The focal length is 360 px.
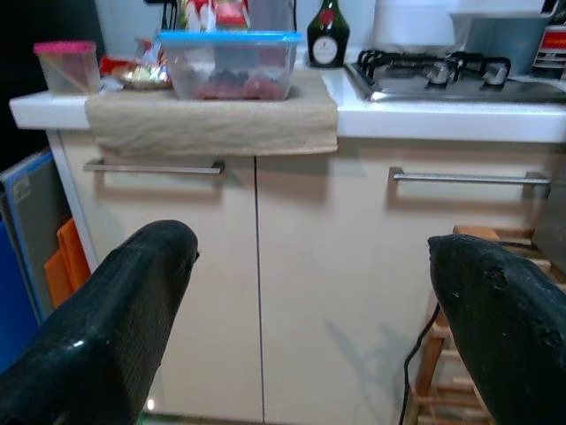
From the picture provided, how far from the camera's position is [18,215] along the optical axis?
483mm

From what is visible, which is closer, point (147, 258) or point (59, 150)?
point (147, 258)

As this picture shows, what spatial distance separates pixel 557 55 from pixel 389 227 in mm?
530

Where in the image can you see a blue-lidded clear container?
[228,62]

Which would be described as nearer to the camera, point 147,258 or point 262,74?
point 147,258

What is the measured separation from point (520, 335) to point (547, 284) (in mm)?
11

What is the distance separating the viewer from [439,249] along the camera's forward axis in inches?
3.78

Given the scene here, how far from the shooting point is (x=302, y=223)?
1.785ft

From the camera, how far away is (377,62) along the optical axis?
0.68 m

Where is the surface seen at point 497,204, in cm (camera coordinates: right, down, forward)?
(30.6, -0.5, 49.7)

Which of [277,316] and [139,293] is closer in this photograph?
[139,293]

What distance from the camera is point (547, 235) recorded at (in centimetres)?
46.1

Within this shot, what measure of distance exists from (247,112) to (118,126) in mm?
176

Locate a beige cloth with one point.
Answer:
(211, 124)

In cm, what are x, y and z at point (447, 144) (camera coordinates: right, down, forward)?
(22.1, -8.5, 46.7)

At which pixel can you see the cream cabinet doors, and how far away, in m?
(253,292), 0.619 m

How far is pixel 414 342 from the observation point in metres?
0.63

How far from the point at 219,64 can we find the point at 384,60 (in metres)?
0.39

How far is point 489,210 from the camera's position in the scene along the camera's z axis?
0.50 meters

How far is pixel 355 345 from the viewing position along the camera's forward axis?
2.154 feet
